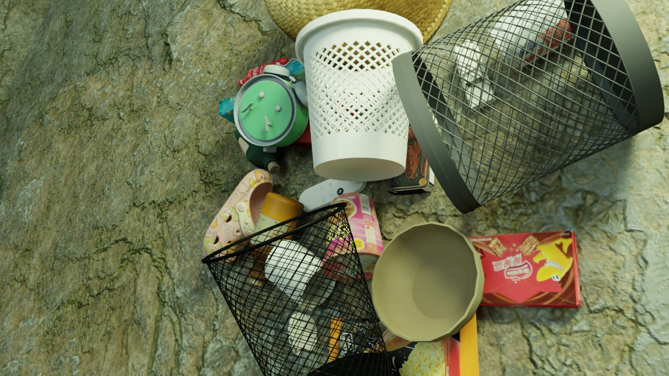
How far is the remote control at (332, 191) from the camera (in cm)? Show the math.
Edge pixels: (303, 207), (366, 182)
Actual size parallel to the image plane ≈ 11.5 cm
Size in pixels = √((366 − 303)² + (207 − 182)²) = 68 px
Focal length ≈ 480 px
Depth = focal length × actual size ÷ size in pixels = 480 × 11.5 ÷ 68 = 81.2 cm
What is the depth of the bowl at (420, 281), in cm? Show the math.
Edge pixels: (429, 222), (428, 341)
Actual size parallel to the image plane ≈ 15.3 cm
Size in pixels = √((429 − 428)² + (341 − 222)²) = 119 px
Depth = focal length × actual size ÷ size in pixels = 480 × 15.3 ÷ 119 = 61.7 cm
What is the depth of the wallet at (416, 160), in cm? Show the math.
Edge pixels: (411, 128), (387, 191)
Actual size parallel to the image plane ≈ 10.5 cm
Size in pixels = √((411 − 387)² + (191 − 128)²) = 67 px
Depth = focal length × actual size ÷ size in pixels = 480 × 10.5 ÷ 67 = 75.2 cm
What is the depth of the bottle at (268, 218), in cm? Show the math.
Edge pixels: (286, 196), (254, 279)
Actual size parallel to the image plane ≈ 15.1 cm
Size in pixels = √((286 − 254)² + (279 − 196)²) = 89 px
Depth = focal length × actual size ÷ size in pixels = 480 × 15.1 ÷ 89 = 81.4 cm
